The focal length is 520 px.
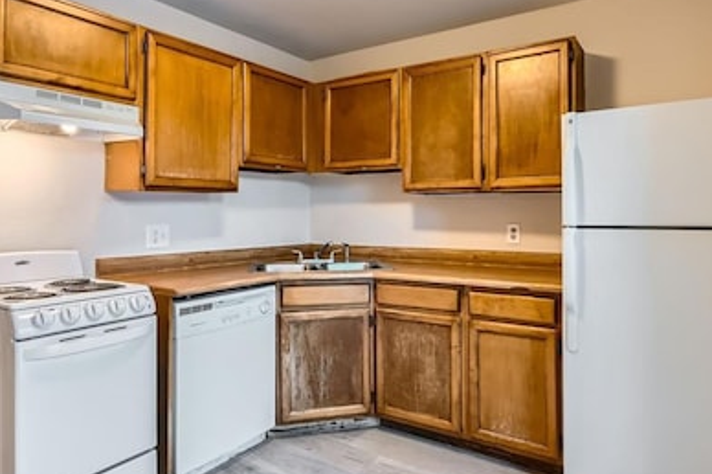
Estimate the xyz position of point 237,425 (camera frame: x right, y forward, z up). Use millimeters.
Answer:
(-599, 2691, -949)

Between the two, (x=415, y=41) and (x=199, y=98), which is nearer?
(x=199, y=98)

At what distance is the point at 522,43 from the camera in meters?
3.05

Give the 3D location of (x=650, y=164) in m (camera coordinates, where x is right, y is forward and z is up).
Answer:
(1.16, 2.04, 0.29)

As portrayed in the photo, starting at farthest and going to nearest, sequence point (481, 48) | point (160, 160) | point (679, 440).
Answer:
point (481, 48) > point (160, 160) > point (679, 440)

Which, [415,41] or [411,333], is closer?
[411,333]

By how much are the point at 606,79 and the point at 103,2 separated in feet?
8.84

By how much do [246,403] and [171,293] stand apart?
0.76m

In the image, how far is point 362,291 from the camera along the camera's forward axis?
9.90 ft

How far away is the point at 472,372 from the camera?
2713mm

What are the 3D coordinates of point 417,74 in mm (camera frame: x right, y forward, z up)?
(372, 3111, 984)

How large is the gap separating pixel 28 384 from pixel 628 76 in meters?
3.06

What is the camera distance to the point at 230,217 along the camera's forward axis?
3432 millimetres

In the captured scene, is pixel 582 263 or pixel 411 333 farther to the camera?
pixel 411 333

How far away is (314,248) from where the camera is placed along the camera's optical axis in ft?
12.9

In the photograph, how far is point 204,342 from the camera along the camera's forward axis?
8.27ft

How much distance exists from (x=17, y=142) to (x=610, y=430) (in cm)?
286

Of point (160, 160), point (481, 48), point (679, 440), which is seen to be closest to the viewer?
point (679, 440)

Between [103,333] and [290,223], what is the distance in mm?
1992

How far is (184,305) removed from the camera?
7.97 feet

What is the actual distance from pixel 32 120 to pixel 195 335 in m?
1.13

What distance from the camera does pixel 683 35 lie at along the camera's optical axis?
102 inches

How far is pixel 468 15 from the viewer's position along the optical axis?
10.1ft
